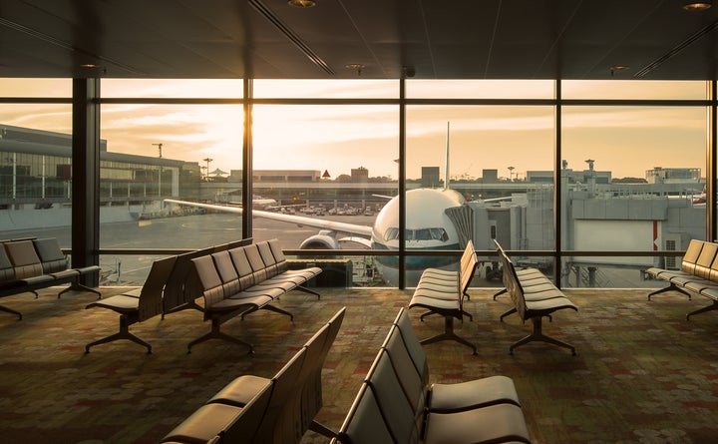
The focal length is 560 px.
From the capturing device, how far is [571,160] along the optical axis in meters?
8.10

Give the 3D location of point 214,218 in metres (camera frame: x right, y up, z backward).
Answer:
(-2.18, 0.06, -8.46)

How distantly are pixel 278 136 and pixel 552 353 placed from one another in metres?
5.13

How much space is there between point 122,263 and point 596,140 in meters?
7.24

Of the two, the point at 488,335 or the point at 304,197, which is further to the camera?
the point at 304,197

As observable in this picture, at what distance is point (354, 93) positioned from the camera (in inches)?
318

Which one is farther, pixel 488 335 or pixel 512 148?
pixel 512 148

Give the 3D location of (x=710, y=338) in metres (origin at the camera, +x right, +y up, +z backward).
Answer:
(3.36, -1.12, -5.35)

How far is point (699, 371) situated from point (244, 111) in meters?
6.41

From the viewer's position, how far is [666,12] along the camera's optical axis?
4.58 meters

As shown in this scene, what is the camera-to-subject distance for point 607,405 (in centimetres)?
367

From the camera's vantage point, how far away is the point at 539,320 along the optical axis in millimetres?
5055

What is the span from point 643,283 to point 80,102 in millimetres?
8668

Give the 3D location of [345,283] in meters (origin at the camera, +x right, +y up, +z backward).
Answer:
(-0.20, -0.92, -8.36)

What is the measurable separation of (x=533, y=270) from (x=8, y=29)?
6.05m

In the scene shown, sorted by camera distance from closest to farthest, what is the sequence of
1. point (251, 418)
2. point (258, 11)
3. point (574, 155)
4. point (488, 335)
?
point (251, 418)
point (258, 11)
point (488, 335)
point (574, 155)

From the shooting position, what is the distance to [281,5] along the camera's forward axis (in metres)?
4.49

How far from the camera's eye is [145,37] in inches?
215

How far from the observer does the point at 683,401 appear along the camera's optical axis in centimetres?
372

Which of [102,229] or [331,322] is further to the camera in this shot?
[102,229]

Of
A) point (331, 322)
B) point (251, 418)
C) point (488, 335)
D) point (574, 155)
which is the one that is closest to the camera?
point (251, 418)

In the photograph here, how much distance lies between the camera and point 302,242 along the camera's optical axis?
27.6 ft

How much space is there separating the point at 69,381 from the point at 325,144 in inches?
201
